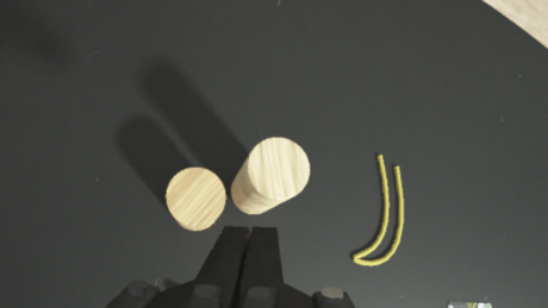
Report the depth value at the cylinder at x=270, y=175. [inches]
About 7.8 inches from the camera.
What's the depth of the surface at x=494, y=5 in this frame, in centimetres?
Roughly 137.6 centimetres.
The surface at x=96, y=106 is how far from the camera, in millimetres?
Looks like 274 millimetres.
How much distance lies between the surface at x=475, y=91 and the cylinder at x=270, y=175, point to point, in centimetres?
My estimate is 27.1 centimetres.
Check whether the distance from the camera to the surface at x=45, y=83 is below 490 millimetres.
Yes.
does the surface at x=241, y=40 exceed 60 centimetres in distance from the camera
No.
